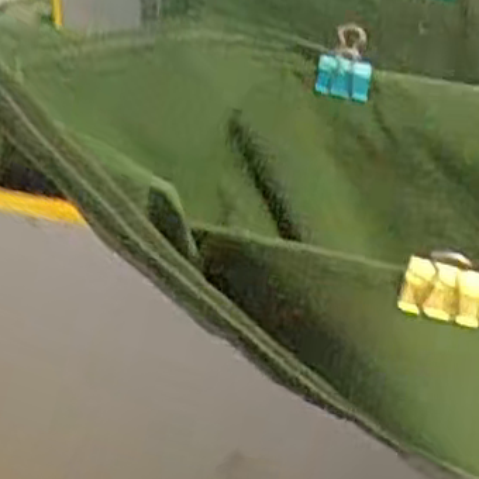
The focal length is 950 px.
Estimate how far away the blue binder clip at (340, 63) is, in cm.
59.3
